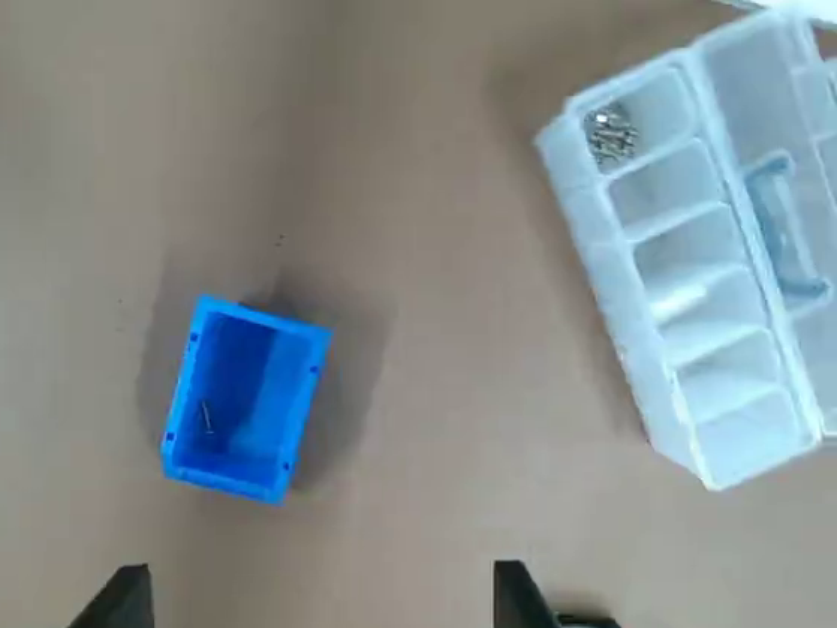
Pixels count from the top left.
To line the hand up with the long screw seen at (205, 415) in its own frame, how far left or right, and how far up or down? Left: 0.14 metres, then down: 0.04 metres.
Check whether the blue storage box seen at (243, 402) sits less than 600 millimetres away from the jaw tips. Yes.
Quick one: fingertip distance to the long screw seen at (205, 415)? 0.43 metres.
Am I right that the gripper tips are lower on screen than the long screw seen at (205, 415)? Yes.
